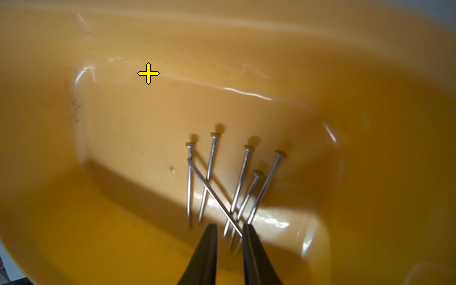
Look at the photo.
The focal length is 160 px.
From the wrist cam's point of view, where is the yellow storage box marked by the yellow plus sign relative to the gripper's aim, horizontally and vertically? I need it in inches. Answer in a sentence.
Correction is 2.3 in left and 3.0 in up.
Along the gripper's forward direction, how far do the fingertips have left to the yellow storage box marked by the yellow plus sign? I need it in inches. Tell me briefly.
Approx. 2.4 in.
